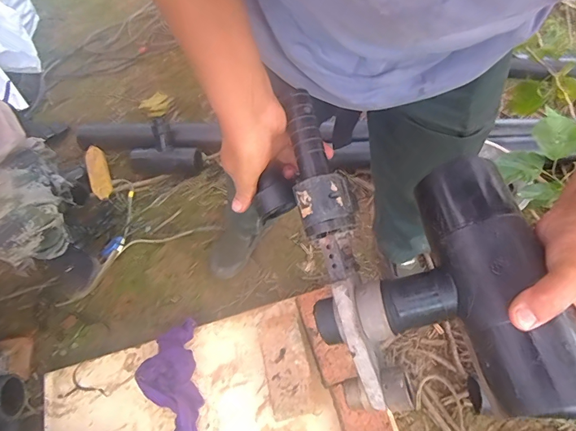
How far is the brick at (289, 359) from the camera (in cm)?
97.0
